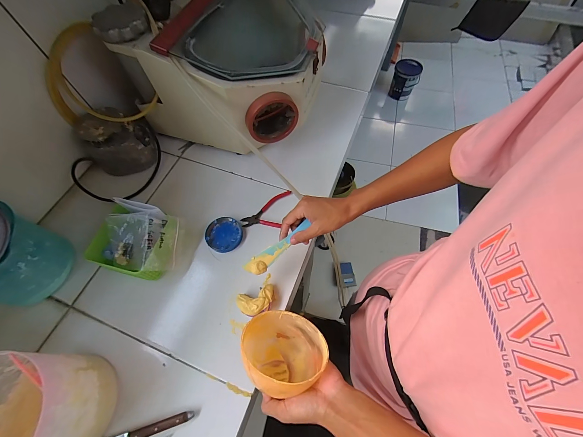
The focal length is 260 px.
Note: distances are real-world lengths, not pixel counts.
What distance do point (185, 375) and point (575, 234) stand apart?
0.54 meters

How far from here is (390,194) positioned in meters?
0.43

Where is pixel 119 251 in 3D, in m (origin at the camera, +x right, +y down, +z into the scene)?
(-0.340, 0.065, 0.508)

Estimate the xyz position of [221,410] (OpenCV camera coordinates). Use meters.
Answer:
(-0.115, 0.315, 0.422)

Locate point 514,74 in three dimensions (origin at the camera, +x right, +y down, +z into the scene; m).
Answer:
(1.653, -1.065, 1.909)

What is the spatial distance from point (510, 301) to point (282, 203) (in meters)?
0.43

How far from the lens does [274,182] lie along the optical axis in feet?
2.04

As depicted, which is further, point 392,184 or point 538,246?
point 392,184

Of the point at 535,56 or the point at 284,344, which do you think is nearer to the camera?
the point at 284,344

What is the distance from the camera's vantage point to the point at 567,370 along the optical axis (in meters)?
0.16

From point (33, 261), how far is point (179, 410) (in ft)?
1.21

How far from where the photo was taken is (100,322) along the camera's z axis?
494 mm

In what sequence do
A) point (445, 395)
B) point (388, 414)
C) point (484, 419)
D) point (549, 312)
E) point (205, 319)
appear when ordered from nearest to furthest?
point (549, 312), point (484, 419), point (445, 395), point (388, 414), point (205, 319)

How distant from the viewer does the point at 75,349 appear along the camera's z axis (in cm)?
47.9

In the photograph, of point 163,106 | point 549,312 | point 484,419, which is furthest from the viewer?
point 163,106

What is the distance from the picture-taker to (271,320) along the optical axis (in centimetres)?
42.2

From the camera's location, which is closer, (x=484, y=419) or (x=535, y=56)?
(x=484, y=419)

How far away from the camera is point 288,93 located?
55.1 cm

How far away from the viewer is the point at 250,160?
663 millimetres

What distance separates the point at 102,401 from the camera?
402 millimetres

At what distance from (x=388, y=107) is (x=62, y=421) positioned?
82.61 inches

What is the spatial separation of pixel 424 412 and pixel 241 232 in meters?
0.42

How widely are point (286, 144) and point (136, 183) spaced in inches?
15.46
